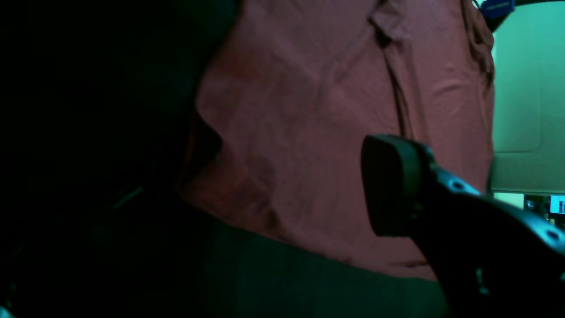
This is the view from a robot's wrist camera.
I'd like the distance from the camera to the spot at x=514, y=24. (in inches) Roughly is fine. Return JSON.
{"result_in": 23}
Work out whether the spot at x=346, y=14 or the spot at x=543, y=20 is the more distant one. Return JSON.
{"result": "spot at x=543, y=20"}
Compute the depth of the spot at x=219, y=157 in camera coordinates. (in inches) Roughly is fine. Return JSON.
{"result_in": 4}
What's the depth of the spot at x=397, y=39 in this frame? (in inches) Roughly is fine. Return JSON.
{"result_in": 9}
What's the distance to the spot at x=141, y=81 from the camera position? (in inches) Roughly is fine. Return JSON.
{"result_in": 4}
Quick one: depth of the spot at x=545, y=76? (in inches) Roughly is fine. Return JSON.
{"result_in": 22}
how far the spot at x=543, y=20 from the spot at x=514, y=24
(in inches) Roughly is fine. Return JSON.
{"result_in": 2}
